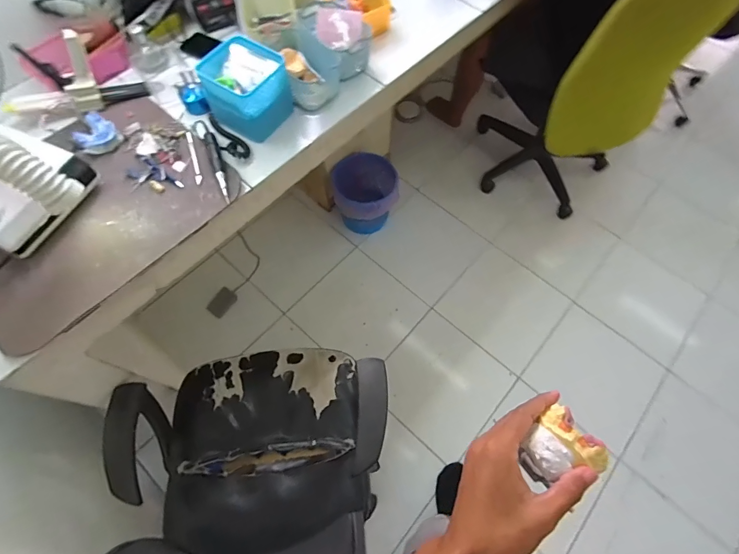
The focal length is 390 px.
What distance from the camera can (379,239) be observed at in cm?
172.6

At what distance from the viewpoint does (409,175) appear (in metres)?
1.88

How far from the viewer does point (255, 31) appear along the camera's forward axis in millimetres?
861

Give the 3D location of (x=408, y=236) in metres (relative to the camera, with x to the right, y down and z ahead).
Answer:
(0.176, -0.180, 1.703)

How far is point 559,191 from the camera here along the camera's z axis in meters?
1.63

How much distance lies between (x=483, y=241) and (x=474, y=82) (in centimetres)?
70.4

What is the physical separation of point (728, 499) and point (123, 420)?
169.2 centimetres

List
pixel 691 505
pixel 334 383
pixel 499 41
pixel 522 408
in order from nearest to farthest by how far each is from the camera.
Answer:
pixel 522 408 < pixel 334 383 < pixel 691 505 < pixel 499 41

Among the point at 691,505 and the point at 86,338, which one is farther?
the point at 691,505

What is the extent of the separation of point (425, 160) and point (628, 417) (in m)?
1.34

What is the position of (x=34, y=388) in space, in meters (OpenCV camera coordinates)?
(-0.555, 0.186, 0.662)

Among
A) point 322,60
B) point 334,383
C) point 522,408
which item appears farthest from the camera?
point 334,383

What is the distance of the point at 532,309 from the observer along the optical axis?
156.2 centimetres

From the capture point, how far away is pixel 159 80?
863 millimetres

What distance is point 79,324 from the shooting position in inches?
25.91

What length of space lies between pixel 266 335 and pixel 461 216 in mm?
966

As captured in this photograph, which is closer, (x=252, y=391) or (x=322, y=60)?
(x=322, y=60)

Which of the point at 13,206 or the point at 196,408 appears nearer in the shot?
the point at 13,206

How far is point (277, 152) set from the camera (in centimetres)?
83.6

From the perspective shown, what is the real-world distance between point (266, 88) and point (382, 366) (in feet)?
1.99

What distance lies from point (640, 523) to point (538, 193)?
4.040 feet

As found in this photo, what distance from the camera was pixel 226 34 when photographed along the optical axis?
3.131 ft

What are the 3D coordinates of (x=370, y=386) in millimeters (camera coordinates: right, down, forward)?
(4, 233, 825)
